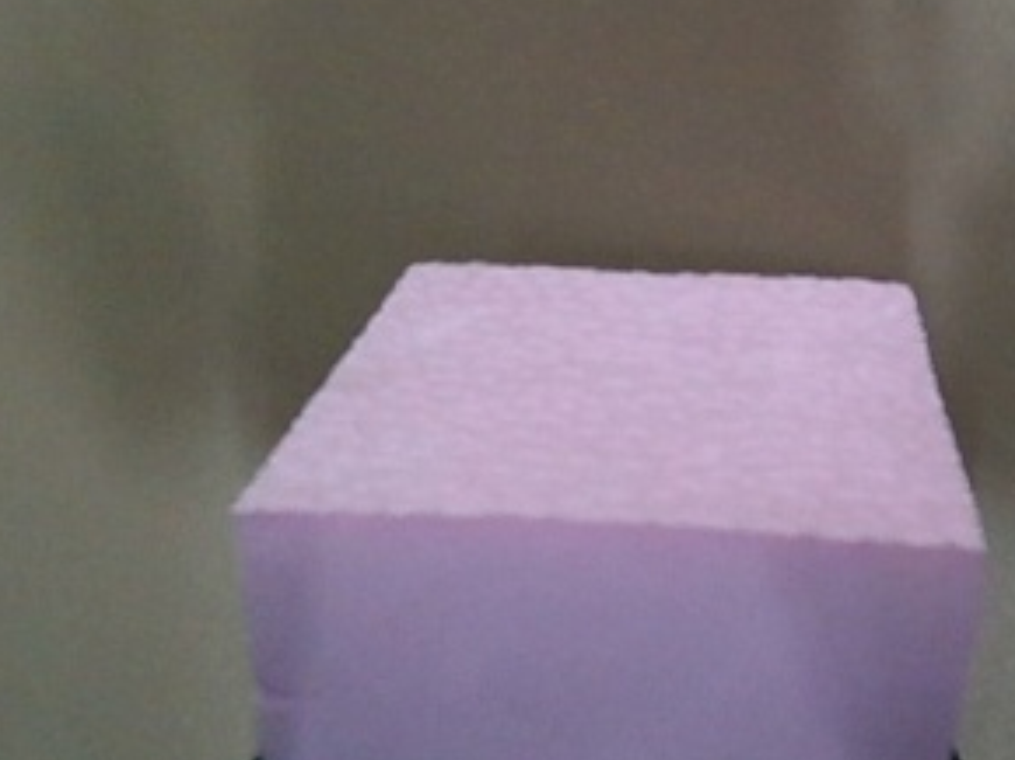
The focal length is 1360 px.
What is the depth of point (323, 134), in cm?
17.0
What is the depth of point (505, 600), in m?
0.104
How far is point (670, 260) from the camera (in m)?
0.164
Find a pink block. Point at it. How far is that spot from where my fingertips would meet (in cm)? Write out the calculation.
Where the fingertips would meet: pixel (629, 752), depth ≈ 16.4 cm
Pink block: pixel (614, 548), depth ≈ 10.3 cm
Forward = object depth − fingertip depth = 10.3 − 16.4 = -6.1 cm
Right of the fingertips ≈ 0.3 cm
Down from the fingertips ≈ -3.9 cm
Distance = √(forward² + right² + down²) = √((-6.1)² + 0.3² + (-3.9)²) = 7.2 cm
